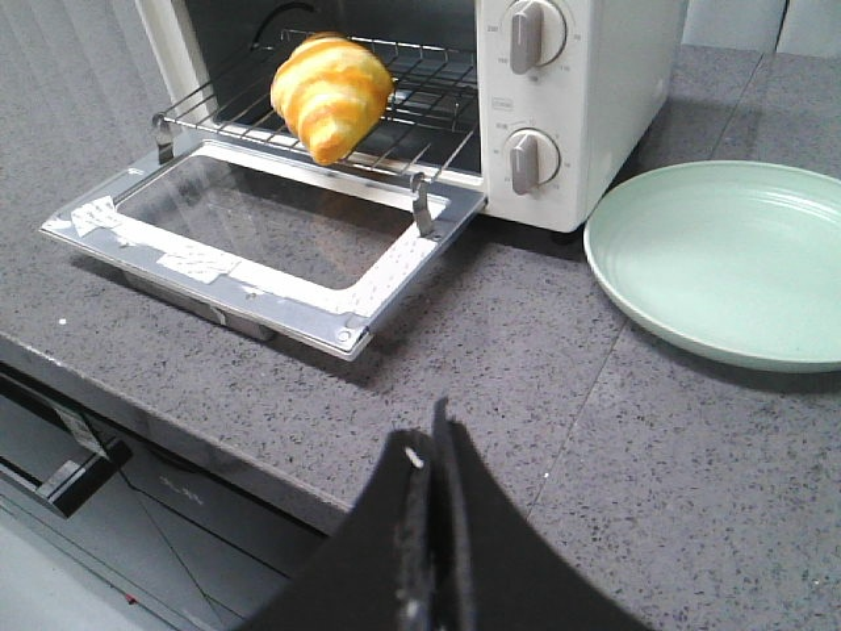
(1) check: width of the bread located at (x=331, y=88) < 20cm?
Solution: yes
